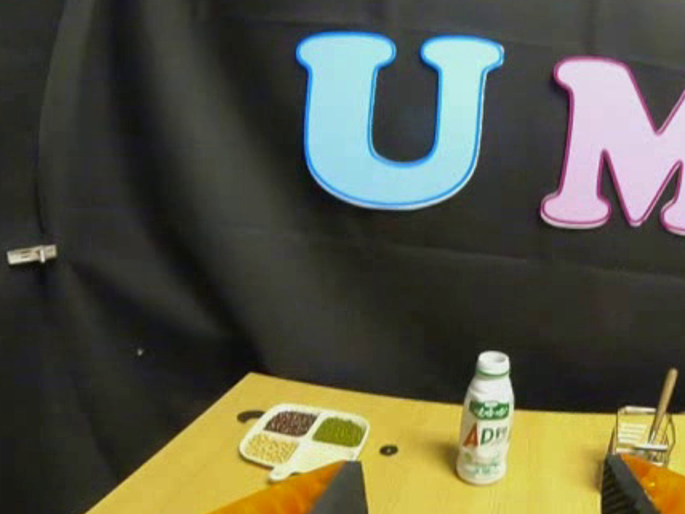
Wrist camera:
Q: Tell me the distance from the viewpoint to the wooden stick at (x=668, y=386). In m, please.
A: About 0.541 metres.
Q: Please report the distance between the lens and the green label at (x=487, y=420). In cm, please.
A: About 55.7 centimetres.
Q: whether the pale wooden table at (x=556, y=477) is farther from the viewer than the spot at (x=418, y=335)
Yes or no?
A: No.
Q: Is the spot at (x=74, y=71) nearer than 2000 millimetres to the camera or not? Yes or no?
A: Yes.
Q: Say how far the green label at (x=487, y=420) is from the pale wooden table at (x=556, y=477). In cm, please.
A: About 15.9 centimetres.
